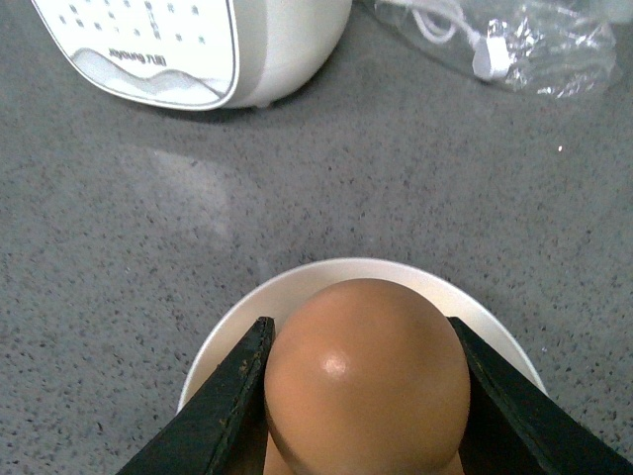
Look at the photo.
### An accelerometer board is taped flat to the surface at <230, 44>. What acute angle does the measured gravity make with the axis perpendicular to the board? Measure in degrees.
87°.

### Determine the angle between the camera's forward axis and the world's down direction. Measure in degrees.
40°.

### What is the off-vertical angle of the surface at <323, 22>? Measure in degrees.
5°.

